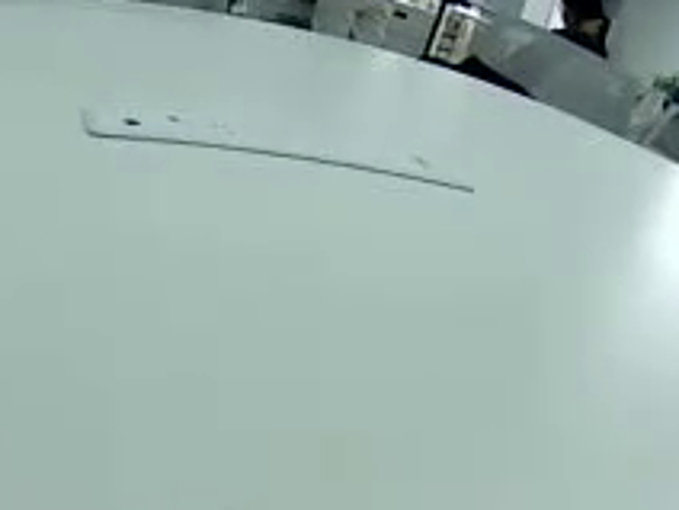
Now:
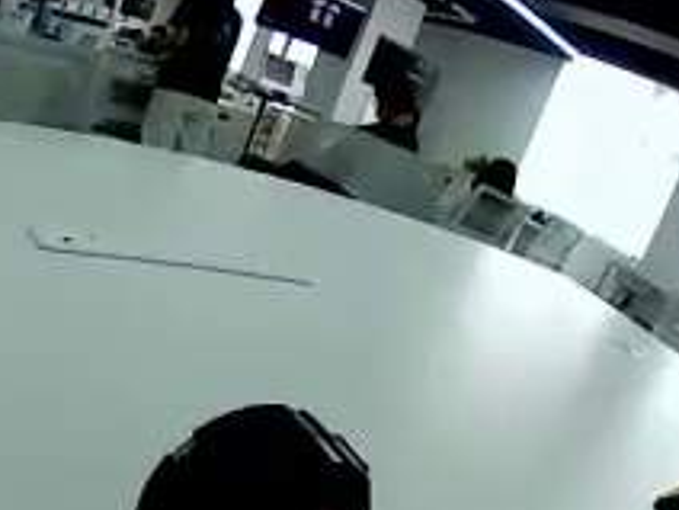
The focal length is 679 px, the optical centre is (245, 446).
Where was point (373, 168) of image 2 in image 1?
[562, 75]
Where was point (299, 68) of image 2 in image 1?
out of view
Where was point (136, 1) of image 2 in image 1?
out of view
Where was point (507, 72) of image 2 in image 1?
out of view
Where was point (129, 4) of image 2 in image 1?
out of view
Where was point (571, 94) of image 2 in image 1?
out of view
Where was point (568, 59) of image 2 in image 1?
out of view
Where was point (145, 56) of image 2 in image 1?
out of view
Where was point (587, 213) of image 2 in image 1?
out of view
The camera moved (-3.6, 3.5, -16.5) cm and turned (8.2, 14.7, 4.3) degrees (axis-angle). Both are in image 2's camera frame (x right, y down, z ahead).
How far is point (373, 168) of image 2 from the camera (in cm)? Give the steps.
Match in image 1: (562, 75)
Lens distortion: too large to triangulate
Depth by eye ≈ 205.8 cm
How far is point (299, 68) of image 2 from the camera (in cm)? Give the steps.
Match in image 1: out of view, so can't triangulate
Depth by eye ≈ 400.7 cm
